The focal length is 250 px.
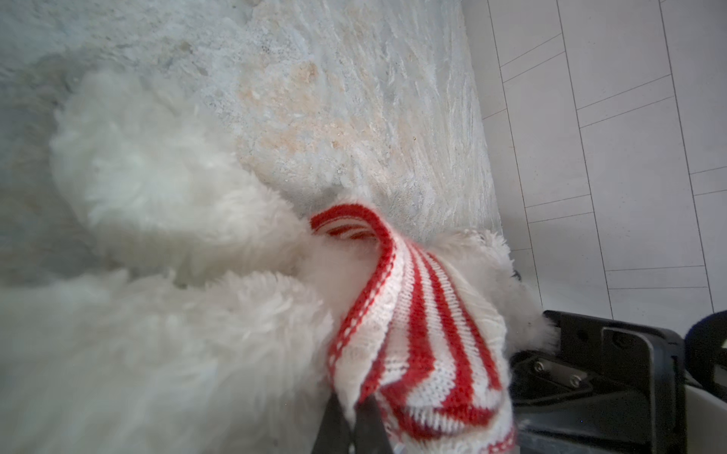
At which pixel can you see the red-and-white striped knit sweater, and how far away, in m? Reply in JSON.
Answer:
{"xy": [413, 334], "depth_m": 0.089}

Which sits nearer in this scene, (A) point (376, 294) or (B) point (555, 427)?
(A) point (376, 294)

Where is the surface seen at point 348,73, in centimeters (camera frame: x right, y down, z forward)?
(-0.2, -16.5, 26.5)

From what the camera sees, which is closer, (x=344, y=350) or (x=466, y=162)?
(x=344, y=350)

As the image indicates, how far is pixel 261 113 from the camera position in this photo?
0.185 meters

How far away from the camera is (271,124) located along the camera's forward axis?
0.621 feet

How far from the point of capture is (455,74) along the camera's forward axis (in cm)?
51.8

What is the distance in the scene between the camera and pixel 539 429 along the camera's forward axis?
0.120 meters

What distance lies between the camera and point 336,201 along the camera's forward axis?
0.227 metres

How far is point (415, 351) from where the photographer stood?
0.279ft

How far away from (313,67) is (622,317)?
77.7cm

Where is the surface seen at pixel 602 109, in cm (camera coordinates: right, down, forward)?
(53.0, -26.0, 53.3)

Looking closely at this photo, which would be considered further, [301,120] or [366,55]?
[366,55]

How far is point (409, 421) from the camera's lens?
0.087m

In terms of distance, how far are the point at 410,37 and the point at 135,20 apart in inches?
14.49

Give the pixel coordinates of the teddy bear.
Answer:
[157, 220]

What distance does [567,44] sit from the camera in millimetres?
554

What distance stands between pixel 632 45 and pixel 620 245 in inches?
14.54

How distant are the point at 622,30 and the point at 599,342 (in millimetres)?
693
